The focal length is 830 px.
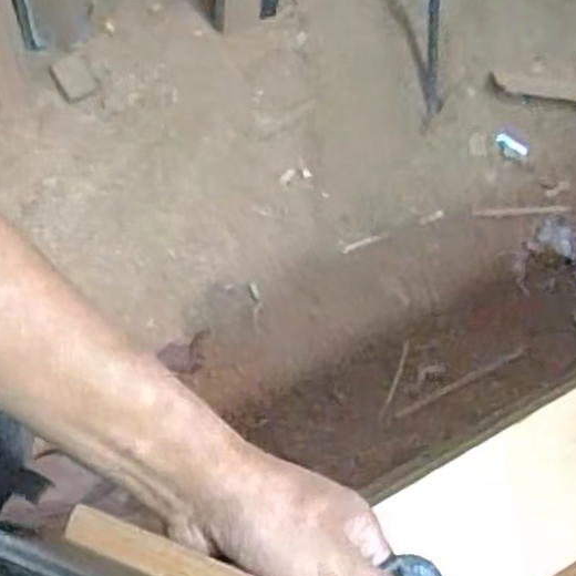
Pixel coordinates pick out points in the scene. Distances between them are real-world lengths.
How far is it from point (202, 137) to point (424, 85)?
38.5 cm

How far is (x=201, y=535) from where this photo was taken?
1.261ft

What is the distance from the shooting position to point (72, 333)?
1.182 ft

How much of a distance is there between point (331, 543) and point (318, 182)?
106.7cm

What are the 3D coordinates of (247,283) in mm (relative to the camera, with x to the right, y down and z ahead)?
(-71, -7, 1376)

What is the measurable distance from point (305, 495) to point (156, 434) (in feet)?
0.244

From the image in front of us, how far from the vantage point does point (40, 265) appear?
368 millimetres

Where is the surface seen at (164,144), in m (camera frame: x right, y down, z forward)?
(-0.214, -0.244, 1.415)

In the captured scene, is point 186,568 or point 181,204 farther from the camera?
point 181,204

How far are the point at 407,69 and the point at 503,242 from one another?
334mm

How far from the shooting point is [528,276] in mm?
1444

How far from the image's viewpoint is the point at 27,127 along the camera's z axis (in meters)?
1.376

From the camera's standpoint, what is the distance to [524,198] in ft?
4.815

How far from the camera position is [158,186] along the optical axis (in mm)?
1407

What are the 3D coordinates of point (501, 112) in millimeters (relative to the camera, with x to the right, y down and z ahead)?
(349, -294, 1487)

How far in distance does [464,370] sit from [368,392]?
0.510 ft

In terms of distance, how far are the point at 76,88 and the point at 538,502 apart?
104.4cm

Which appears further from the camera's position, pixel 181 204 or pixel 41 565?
pixel 181 204

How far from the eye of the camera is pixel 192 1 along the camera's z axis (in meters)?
1.454

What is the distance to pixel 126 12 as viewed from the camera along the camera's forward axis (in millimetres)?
1439
